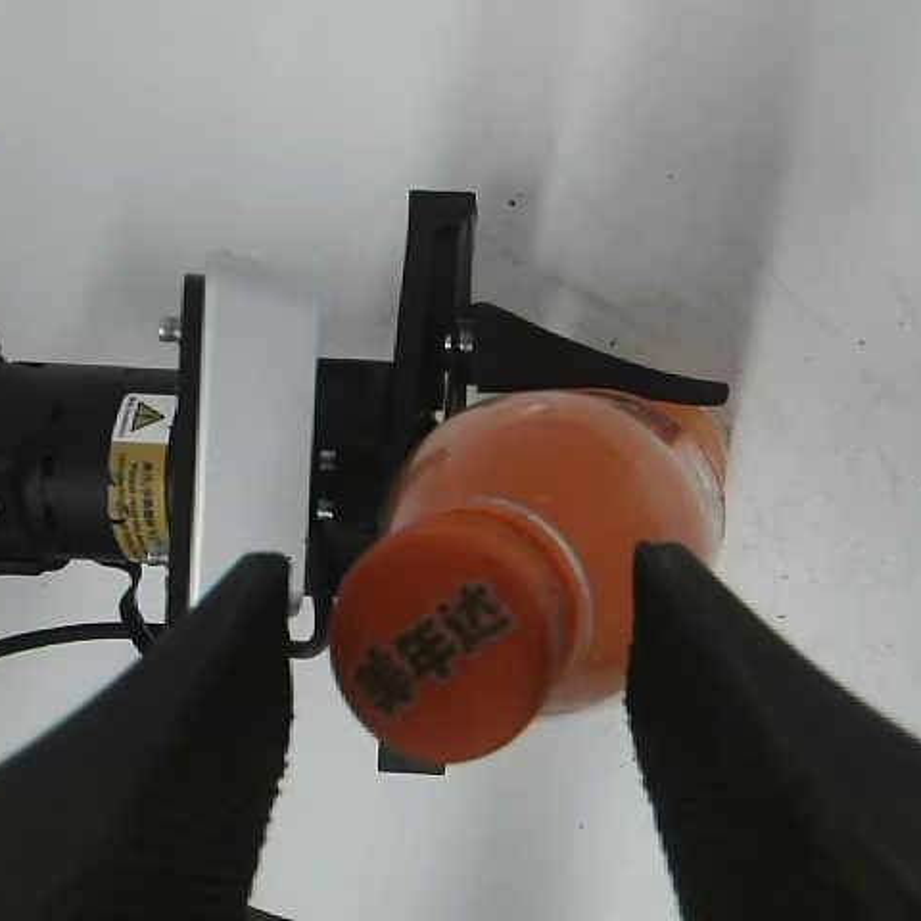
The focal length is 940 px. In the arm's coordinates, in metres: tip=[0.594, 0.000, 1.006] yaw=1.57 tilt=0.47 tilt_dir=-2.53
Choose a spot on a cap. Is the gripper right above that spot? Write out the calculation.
Cap: pixel (444, 643)
Where the gripper would land: (461, 623)
Gap right in the image ≈ 0.002 m
Gap up in the image ≈ 0.002 m
Image right, in the arm's axes = (cos(yaw), sin(yaw)) = (cos(1.57), sin(1.57)) = (0.001, 1.000)
Image up, in the arm's axes = (-sin(yaw), cos(yaw)) = (-1.000, 0.001)
Move = gap right × image right + gap up × image up = 0.002 × (0.001, 1.000) + 0.002 × (-1.000, 0.001) = (-0.002, 0.002) m
Target = tip + move = (0.594, 0.000) + (-0.002, 0.002) = (0.592, 0.002) m
Length of the move = √((-0.002)² + 0.002²) = 0.003 m
Lined up (within 0.02 m)? 0.003 < 0.02, so yes
